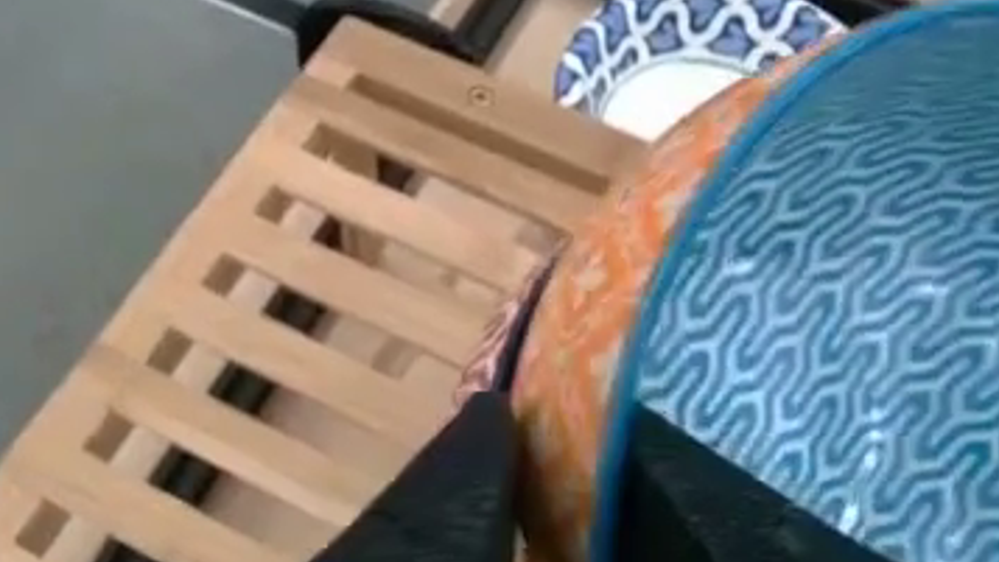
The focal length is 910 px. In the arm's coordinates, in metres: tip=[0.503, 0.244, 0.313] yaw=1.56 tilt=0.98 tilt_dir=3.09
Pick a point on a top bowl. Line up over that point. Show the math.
Top bowl: at (969, 297)
Spot straight below the gripper: (553, 435)
Error right in the picture ~ 0.072 m
Error up in the picture ~ 0.034 m
Picture right, in the arm's axes = (cos(yaw), sin(yaw)) = (cos(1.56), sin(1.56)) = (0.011, 1.000)
Picture up, in the arm's axes = (-sin(yaw), cos(yaw)) = (-1.000, 0.011)
Move = error right * picture right + error up * picture up = 0.072 * (0.011, 1.000) + 0.034 * (-1.000, 0.011) = (-0.033, 0.072) m
New position = tip + move = (0.503, 0.244) + (-0.033, 0.072) = (0.470, 0.316) m
Distance to move = sqrt((-0.033)**2 + 0.072**2) = 0.079 m
Lined up already (within 0.02 m)? 0.079 >= 0.02, so no
